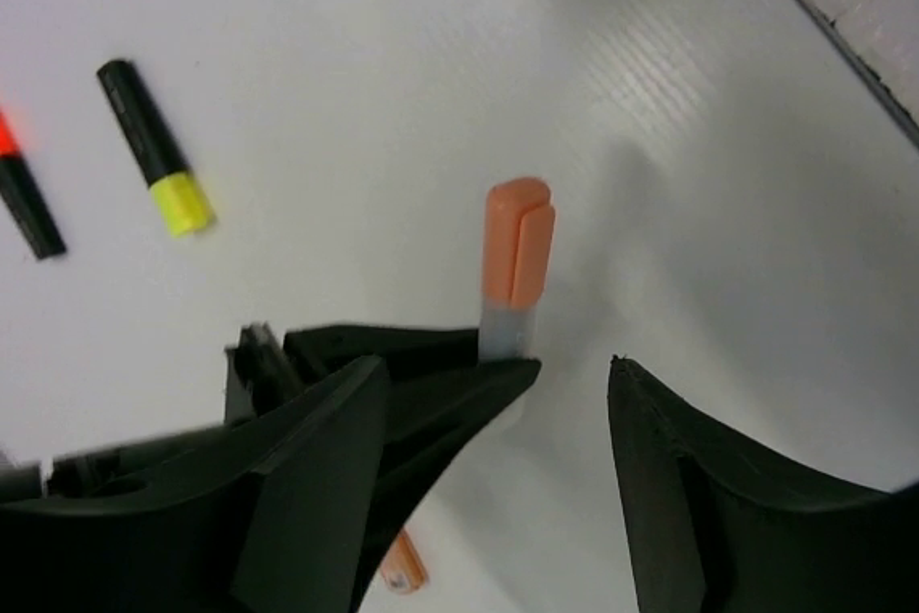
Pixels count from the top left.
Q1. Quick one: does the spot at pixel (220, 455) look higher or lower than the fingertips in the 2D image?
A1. In the 2D image, the spot at pixel (220, 455) appears lower than the fingertips.

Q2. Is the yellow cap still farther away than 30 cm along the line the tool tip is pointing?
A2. no

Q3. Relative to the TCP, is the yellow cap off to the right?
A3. no

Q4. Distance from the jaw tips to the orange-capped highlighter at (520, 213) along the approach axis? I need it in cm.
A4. The approach-axis offset between the TCP and the orange-capped highlighter at (520, 213) is 6.5 cm.

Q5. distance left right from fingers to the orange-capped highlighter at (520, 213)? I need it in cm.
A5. The side offset from the fingertips to the orange-capped highlighter at (520, 213) works out to 0.7 cm to the right.

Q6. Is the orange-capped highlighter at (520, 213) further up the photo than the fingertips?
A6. Yes.

